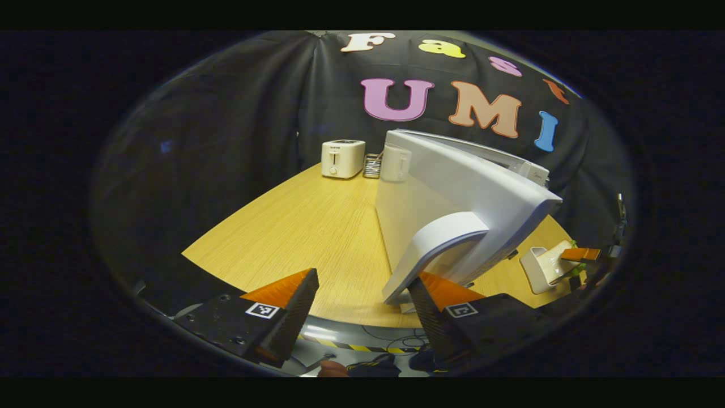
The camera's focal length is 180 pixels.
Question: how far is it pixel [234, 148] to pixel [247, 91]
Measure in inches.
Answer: 10.4 inches.

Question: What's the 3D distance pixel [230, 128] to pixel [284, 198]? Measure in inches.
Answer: 15.7 inches.

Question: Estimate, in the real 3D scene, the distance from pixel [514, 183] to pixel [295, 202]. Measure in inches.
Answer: 18.0 inches.

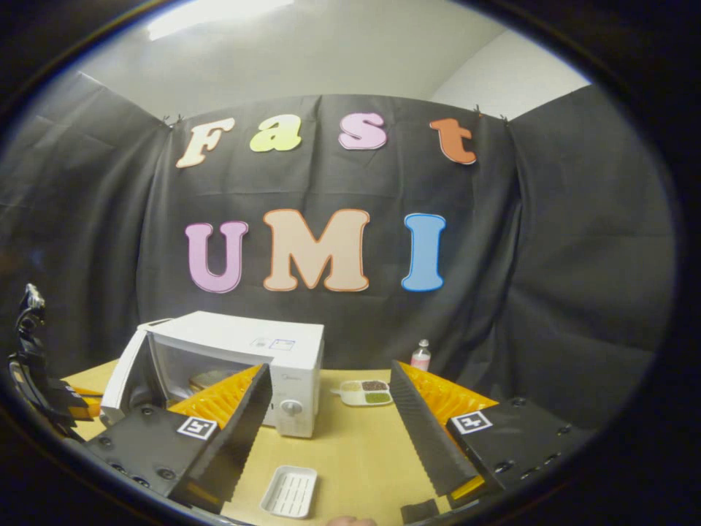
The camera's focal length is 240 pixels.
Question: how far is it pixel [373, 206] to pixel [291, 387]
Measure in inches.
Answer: 27.4 inches.

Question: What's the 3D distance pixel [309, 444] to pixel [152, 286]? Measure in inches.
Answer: 37.0 inches.

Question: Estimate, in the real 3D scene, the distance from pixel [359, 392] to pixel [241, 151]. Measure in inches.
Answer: 43.7 inches.

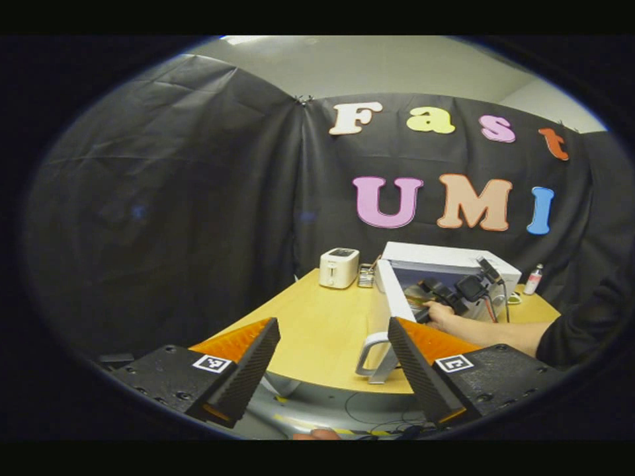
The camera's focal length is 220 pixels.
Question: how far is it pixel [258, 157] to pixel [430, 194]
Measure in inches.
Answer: 30.2 inches.

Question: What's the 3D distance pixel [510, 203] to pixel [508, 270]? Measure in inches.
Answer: 19.5 inches.

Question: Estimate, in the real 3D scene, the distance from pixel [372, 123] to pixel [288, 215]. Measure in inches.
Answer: 25.6 inches.

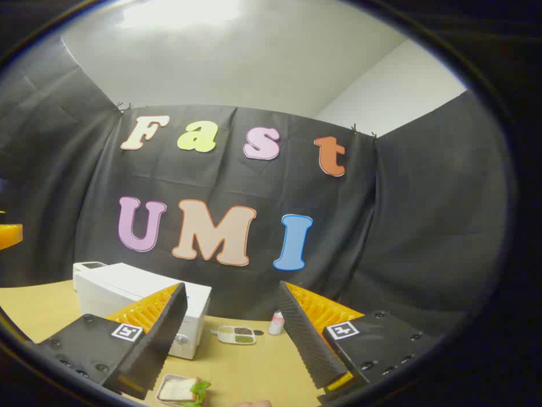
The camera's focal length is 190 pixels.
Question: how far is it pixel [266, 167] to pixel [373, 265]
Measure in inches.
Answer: 33.2 inches.

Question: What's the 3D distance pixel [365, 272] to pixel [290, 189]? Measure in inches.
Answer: 26.6 inches.

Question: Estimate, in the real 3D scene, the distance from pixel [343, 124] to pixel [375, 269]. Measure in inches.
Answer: 66.3 inches.

